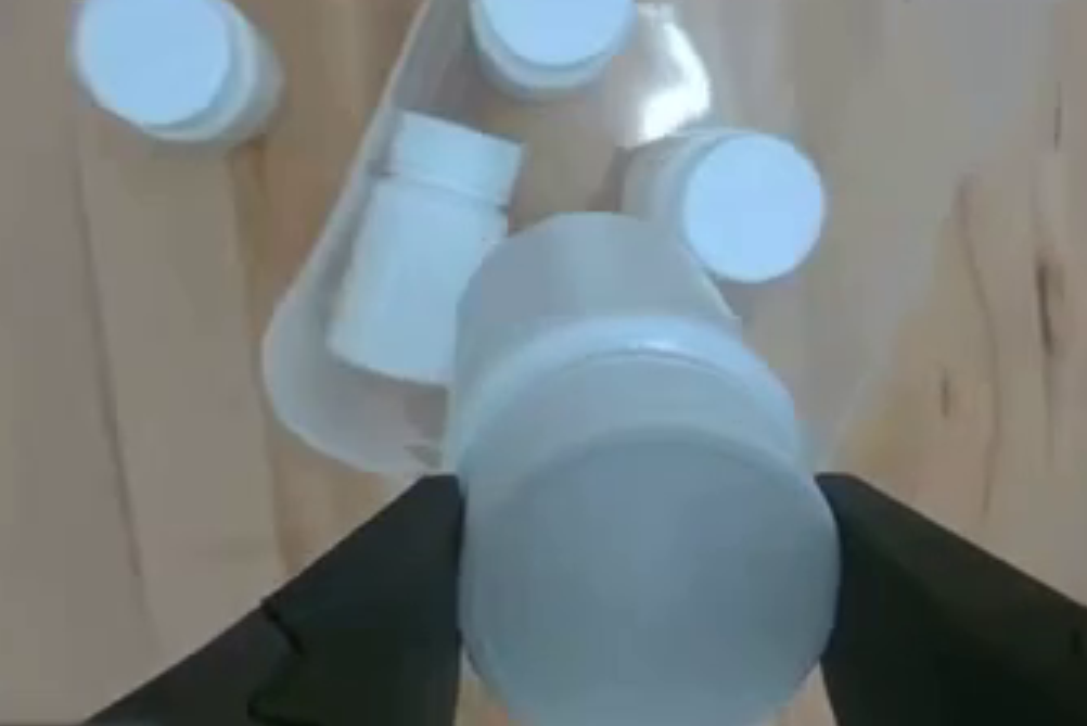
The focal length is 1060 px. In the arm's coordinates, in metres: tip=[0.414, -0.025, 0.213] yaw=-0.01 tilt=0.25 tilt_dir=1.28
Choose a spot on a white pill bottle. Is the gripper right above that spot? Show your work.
White pill bottle: pixel (629, 509)
Where the gripper would land: (641, 516)
Offset right in the image ≈ -0.004 m
Offset up in the image ≈ 0.006 m
Image right, in the arm's axes = (cos(yaw), sin(yaw)) = (cos(-0.01), sin(-0.01)) = (1.000, -0.010)
Image up, in the arm's axes = (-sin(yaw), cos(yaw)) = (0.010, 1.000)
Move = offset right × image right + offset up × image up = -0.004 × (1.000, -0.010) + 0.006 × (0.010, 1.000) = (-0.004, 0.006) m
New position = tip + move = (0.414, -0.025) + (-0.004, 0.006) = (0.410, -0.019) m
Length of the move = √((-0.004)² + 0.006²) = 0.007 m
Lined up (within 0.02 m)? 0.007 < 0.02, so yes
